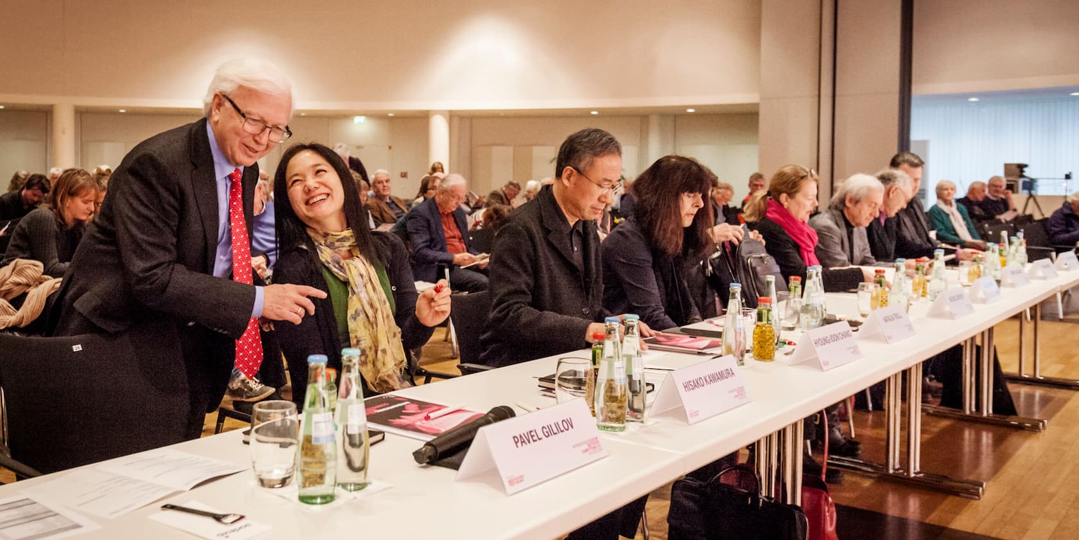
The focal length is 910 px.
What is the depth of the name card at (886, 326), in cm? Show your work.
Opposite edges: (859, 330), (915, 330)
Real size ≈ 19.3 cm
Size in pixels = 915 - 859 = 56 px
Depth = focal length · real size / size in pixels = 910 · 19.3 / 56 = 313.6 cm
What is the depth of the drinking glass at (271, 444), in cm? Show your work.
Opposite edges: (276, 400), (271, 488)
Real size ≈ 14.0 cm
Size in pixels = √((276 - 271)² + (488 - 400)²) = 88 px
Depth = focal length · real size / size in pixels = 910 · 14.0 / 88 = 144.8 cm
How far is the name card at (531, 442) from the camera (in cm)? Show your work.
Opposite edges: (455, 478), (597, 427)
Real size ≈ 25.6 cm
Size in pixels = √((597 - 455)² + (478 - 427)²) = 151 px
Depth = focal length · real size / size in pixels = 910 · 25.6 / 151 = 154.3 cm
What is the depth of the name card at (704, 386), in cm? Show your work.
Opposite edges: (648, 414), (743, 382)
Real size ≈ 21.9 cm
Size in pixels = √((743 - 648)² + (414 - 382)²) = 100 px
Depth = focal length · real size / size in pixels = 910 · 21.9 / 100 = 199.3 cm
